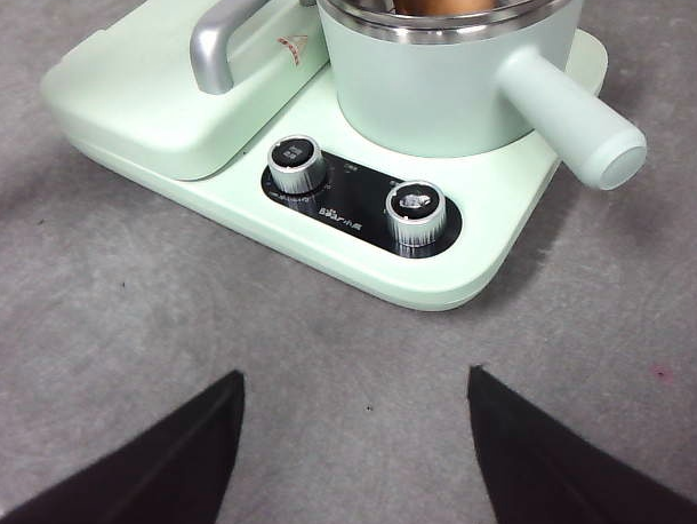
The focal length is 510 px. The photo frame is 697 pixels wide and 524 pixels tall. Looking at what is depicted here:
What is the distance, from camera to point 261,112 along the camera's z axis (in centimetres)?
35.0

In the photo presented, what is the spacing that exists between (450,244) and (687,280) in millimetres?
151

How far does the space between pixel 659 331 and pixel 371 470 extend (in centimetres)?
18.0

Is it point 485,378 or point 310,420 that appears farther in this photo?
point 310,420

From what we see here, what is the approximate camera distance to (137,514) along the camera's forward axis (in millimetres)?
75

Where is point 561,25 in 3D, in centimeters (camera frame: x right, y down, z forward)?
(11.1, -12.3, 26.9)

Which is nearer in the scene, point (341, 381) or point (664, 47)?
point (341, 381)

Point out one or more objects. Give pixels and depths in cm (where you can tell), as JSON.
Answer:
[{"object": "orange-brown potato", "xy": [434, 0]}, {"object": "steamer", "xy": [434, 94], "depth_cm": 28.4}]

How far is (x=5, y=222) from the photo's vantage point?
1.391 ft

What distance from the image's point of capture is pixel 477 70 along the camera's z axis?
0.27 metres

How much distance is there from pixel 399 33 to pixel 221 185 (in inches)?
5.73

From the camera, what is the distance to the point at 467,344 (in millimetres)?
306

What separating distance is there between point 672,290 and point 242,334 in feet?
0.86

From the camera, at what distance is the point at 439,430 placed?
0.28 meters

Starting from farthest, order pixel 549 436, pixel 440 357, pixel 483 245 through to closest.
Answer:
1. pixel 440 357
2. pixel 483 245
3. pixel 549 436

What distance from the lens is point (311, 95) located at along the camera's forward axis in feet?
1.23

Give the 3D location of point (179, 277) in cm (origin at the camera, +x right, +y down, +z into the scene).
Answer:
(-11.9, 1.1, 36.6)

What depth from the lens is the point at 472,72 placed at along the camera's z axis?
0.886 ft
